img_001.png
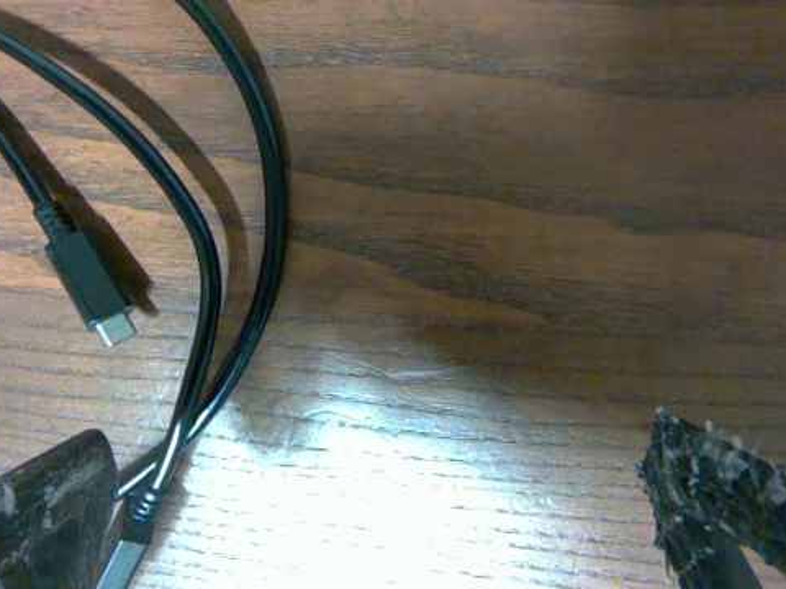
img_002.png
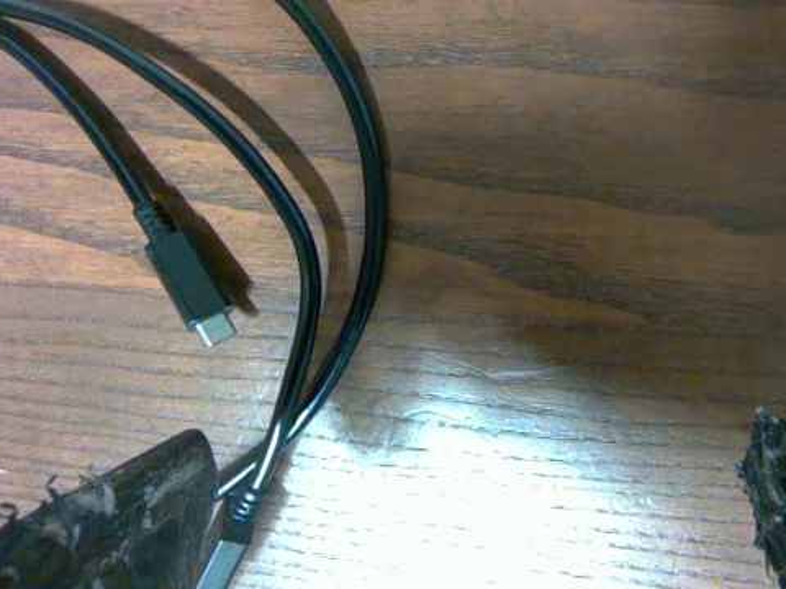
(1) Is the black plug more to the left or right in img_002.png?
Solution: Left.
